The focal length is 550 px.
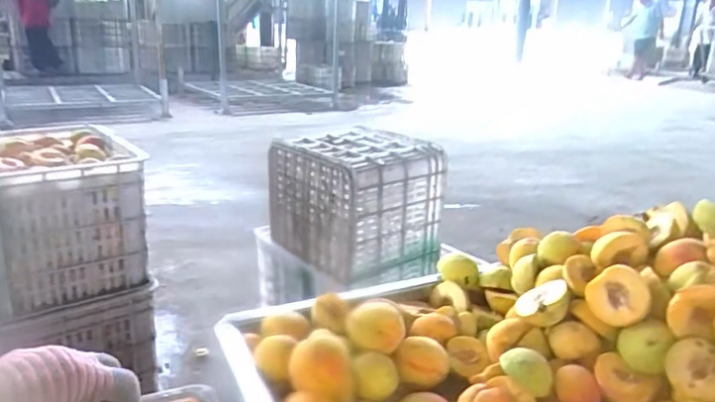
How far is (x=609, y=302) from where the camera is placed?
615 mm

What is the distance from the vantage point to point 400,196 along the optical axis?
127.7 centimetres

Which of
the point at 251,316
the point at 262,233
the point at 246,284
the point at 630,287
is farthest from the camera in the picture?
the point at 246,284

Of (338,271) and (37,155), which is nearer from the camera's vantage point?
(37,155)

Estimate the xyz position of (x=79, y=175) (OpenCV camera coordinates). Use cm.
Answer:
(-51.3, -4.7, 102.4)

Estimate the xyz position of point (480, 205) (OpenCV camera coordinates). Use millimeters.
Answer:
(612, 22, 2753)

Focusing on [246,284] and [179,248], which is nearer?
[246,284]

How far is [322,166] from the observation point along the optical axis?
1.214 meters

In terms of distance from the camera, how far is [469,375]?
2.131 feet

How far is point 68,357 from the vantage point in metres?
0.380

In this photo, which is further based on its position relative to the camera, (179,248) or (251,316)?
(179,248)

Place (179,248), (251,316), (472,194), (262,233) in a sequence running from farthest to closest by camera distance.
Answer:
(472,194)
(179,248)
(262,233)
(251,316)

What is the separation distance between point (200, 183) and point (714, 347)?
2.578 meters

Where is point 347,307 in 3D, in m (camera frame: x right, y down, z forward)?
(-0.013, 0.130, 0.678)

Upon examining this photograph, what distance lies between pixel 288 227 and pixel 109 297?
0.460 m

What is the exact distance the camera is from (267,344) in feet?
1.994

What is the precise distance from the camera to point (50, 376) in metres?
0.366

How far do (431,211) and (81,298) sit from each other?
0.785 meters

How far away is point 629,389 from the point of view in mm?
573

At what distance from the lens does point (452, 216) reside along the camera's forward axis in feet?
8.723

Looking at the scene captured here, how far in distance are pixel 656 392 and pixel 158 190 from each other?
2.481 metres

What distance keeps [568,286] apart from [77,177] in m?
0.862

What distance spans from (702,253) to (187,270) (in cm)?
160.1
